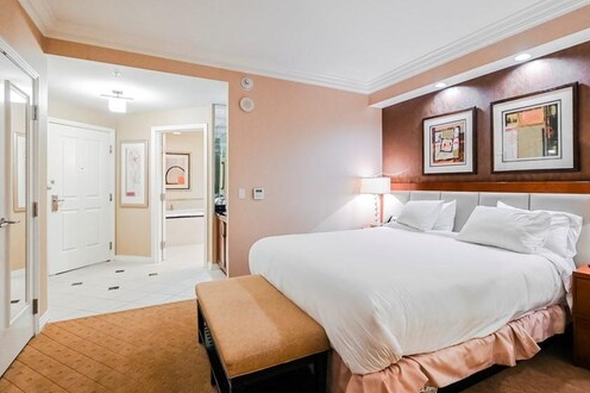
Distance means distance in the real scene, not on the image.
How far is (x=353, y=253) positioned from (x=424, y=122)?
7.83ft

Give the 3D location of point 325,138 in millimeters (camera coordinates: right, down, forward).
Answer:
(432, -788, 4233)

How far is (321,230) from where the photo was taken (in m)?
4.26

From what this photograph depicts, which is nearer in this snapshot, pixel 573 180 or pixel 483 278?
pixel 483 278

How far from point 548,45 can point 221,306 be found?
10.6ft

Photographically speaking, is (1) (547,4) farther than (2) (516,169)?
No

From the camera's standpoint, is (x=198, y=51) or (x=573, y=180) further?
(x=198, y=51)

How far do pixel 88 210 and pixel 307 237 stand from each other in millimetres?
3809

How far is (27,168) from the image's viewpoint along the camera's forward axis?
2.72m

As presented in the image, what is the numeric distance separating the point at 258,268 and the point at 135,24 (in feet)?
8.00

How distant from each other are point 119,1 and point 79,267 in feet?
12.8

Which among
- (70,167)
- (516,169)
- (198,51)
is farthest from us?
(70,167)

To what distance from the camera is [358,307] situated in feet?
5.04

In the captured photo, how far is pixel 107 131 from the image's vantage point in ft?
17.2

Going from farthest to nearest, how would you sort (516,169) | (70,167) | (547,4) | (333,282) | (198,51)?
1. (70,167)
2. (198,51)
3. (516,169)
4. (547,4)
5. (333,282)

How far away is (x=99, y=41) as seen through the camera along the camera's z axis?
3.15 metres

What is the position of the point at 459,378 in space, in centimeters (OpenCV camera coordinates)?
(89, 97, 168)

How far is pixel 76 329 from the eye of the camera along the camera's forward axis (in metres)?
3.01

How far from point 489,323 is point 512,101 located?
2.20 m

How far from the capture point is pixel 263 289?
233 cm

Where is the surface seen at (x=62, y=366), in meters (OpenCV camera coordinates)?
(-1.59, 1.17, 2.44)

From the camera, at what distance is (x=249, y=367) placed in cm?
154

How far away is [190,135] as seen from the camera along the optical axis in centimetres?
779
